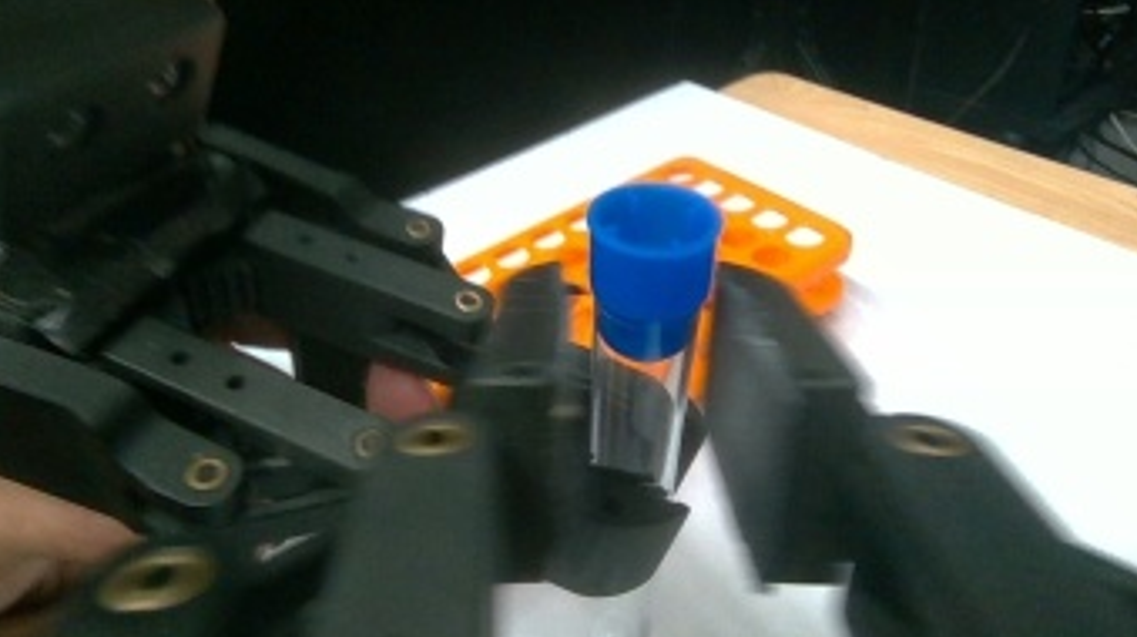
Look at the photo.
How wide is the blue cap, for grasping purposes (cm)?
About 1.2 cm across.
Let me know the length of the blue cap. (Unit: cm)
around 1.9 cm
